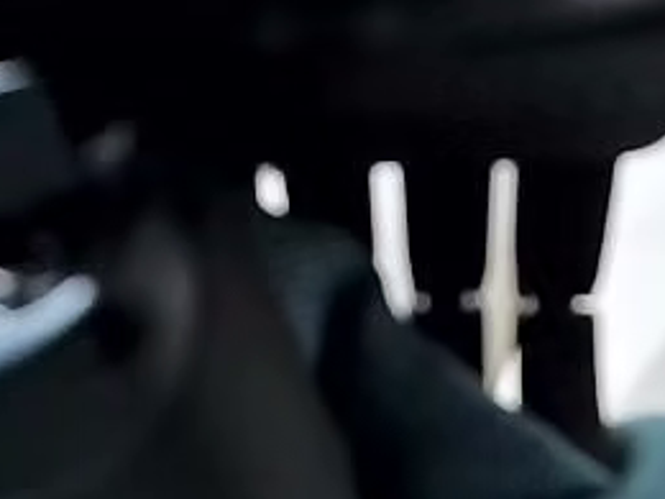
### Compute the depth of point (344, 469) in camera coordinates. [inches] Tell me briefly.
Point (344, 469) lies at roughly 2.8in from the camera.

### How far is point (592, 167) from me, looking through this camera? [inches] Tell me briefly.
Along the camera's viewing axis, point (592, 167) is 3.6in out.

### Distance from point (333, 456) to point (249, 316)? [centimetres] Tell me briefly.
Point (333, 456) lies at a distance from point (249, 316) of about 1.6cm.

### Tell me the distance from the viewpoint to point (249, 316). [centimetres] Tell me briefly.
Point (249, 316) lies at roughly 6.5cm from the camera.

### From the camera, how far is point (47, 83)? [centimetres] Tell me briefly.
Point (47, 83) has a depth from the camera of 6.2cm.

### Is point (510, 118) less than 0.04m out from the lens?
no

